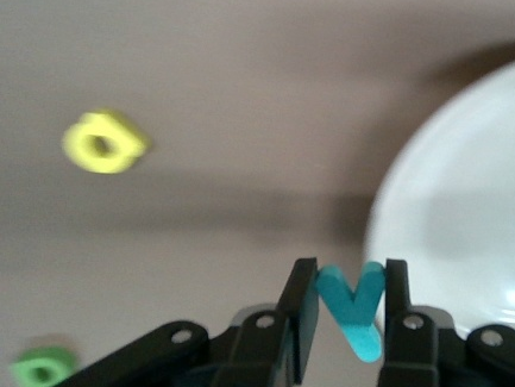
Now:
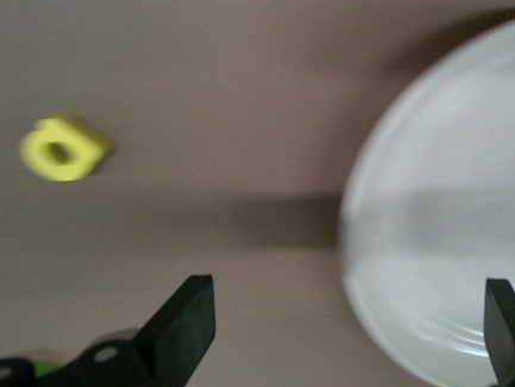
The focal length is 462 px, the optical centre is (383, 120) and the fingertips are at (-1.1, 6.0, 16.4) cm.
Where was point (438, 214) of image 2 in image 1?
[449, 219]
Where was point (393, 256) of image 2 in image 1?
[409, 253]
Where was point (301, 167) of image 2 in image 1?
[329, 171]
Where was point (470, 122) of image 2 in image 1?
[489, 138]
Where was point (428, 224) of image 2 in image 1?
[440, 227]
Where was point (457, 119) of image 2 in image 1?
[479, 135]
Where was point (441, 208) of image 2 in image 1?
[453, 214]
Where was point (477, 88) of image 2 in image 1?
[500, 109]
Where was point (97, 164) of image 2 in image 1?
[138, 159]
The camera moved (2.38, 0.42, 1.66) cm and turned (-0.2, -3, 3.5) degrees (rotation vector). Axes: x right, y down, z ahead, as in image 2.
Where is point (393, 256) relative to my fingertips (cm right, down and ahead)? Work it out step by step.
Same point in image 1: (409, 253)
Lens distortion: small
Without the rotation = (409, 253) rotated by (0.2, 3, -3.5) degrees = (441, 249)
Parallax in x = 441 - 393 = 48 px
Pixels from centre = 441 - 383 = 58 px
Depth = (focal length * move right - pixels from centre * move ahead) / parallax = (462 * 2.38 - 58 * 1.66) / 48 = (1099.56 - 96.28) / 48 = 1003.28 / 48 = 20.9 cm
Right of the camera = (x - centre x) * depth / focal length = (393 - 383) * 20.9 / 462 = 0.5 cm
Down from the camera = (y - centre y) * depth / focal length = (256 - 120) * 20.9 / 462 = 6.2 cm
From the fingertips = (right, down, depth) - fingertips = (0.5, 6.2, 20.9) - (-1.1, 6.0, 16.4) = (1.6, 0.2, 4.5) cm
Would the fingertips close on that exact spot? no
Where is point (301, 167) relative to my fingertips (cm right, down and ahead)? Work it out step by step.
Same point in image 1: (329, 171)
Lens distortion: small
Without the rotation = (329, 171) rotated by (0.2, 3, -3.5) degrees = (357, 172)
Parallax in x = 357 - 301 = 56 px
Pixels from centre = 357 - 383 = -26 px
Depth = (focal length * move right - pixels from centre * move ahead) / parallax = (462 * 2.38 - (-26) * 1.66) / 56 = (1099.56 - (-43.16)) / 56 = 1142.72 / 56 = 20.4 cm
Right of the camera = (x - centre x) * depth / focal length = (301 - 383) * 20.4 / 462 = -3.6 cm
Down from the camera = (y - centre y) * depth / focal length = (167 - 120) * 20.4 / 462 = 2.1 cm
From the fingertips = (right, down, depth) - fingertips = (-3.6, 2.1, 20.4) - (-1.1, 6.0, 16.4) = (-2.5, -3.9, 4.0) cm
Would the fingertips close on that exact spot? no
